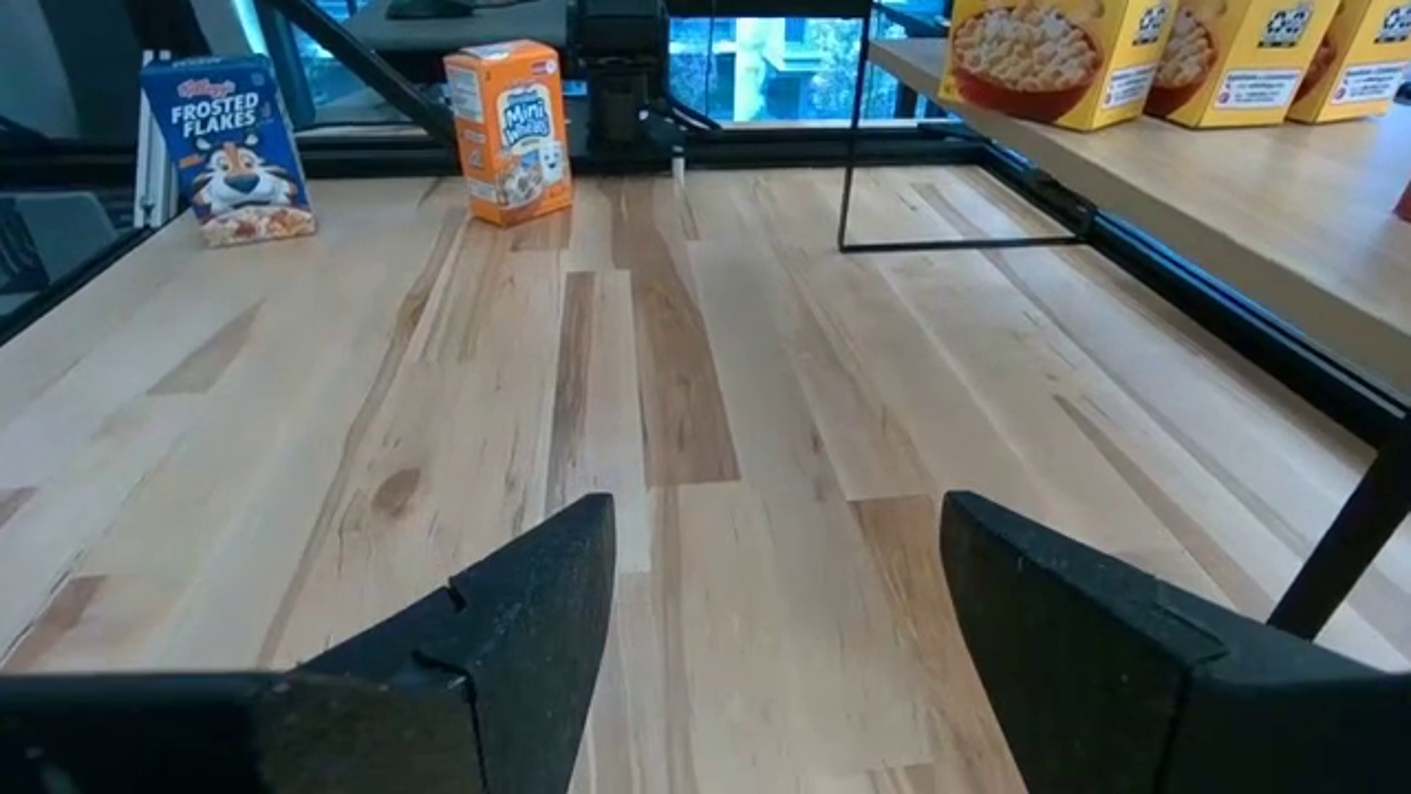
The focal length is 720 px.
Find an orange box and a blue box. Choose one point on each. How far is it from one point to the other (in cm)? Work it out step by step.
Orange box: pixel (501, 76), depth ≈ 51.5 cm
Blue box: pixel (212, 95), depth ≈ 48.0 cm
Offset across the image ≈ 18.8 cm
Depth offset = 51.5 − 48.0 = 3.5 cm
Distance = √(offset across the image² + depth offset²) = √(18.8² + 3.5²) = 19.1 cm
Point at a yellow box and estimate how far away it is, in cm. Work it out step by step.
Position in the image: (1050, 58)
Opposite edges: (946, 65), (1156, 65)
Apparent span = 1156 − 946 = 210 px
Real span ≈ 8.8 cm
Distance = focal length × real span / apparent span = 720 × 8.8 / 210 = 30.2 cm
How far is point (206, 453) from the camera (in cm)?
33.5
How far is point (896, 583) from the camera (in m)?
0.280
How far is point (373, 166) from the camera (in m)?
0.664
